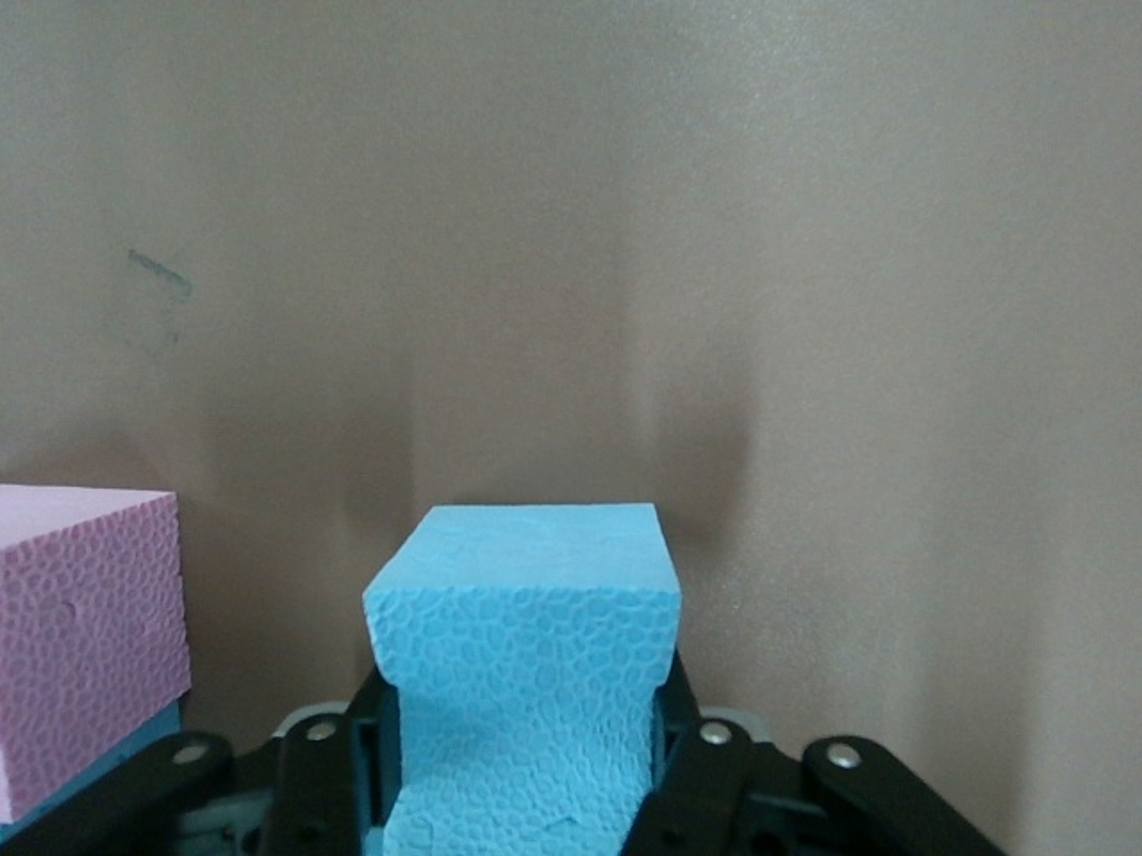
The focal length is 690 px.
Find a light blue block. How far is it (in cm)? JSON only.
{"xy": [525, 619], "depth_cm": 13.0}
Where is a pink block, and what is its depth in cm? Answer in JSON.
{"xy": [93, 632], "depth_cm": 16.7}
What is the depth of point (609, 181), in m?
0.173
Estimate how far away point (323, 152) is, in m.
0.178
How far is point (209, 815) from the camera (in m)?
0.103
